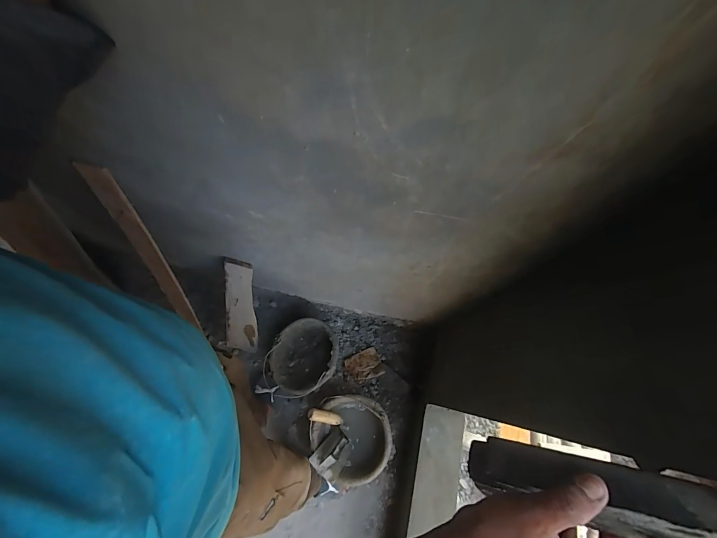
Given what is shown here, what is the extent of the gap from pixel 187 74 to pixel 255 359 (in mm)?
1148

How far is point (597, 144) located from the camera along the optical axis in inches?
10.60

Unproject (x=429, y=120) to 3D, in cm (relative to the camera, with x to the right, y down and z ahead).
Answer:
(6.1, -12.8, 28.4)

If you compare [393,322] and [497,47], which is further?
[393,322]

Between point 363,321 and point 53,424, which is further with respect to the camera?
point 363,321

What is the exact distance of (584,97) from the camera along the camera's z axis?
23.6cm

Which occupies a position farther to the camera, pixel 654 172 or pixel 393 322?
pixel 393 322

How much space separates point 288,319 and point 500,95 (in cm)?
118.7

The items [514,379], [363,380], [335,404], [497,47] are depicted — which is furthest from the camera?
[363,380]

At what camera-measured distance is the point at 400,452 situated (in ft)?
3.82

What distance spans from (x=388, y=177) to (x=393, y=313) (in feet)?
2.51

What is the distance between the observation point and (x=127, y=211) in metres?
0.60

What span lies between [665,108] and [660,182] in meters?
0.10

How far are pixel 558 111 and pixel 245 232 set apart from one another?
1.804 ft

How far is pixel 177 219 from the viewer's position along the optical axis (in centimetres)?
66.9

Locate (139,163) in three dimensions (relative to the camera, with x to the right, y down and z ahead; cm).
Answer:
(-31.0, -15.0, 46.8)

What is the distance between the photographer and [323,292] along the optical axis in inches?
39.83

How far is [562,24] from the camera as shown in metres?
0.20

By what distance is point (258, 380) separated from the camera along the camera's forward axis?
122.4cm

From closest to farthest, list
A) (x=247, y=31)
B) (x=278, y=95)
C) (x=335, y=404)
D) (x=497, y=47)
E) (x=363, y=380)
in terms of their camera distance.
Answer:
1. (x=497, y=47)
2. (x=247, y=31)
3. (x=278, y=95)
4. (x=335, y=404)
5. (x=363, y=380)

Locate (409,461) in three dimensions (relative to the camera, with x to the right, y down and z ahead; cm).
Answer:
(17.5, 65.4, 112.3)

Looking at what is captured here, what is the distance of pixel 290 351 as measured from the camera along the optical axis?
116.6 cm

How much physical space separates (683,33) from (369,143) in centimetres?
22.2
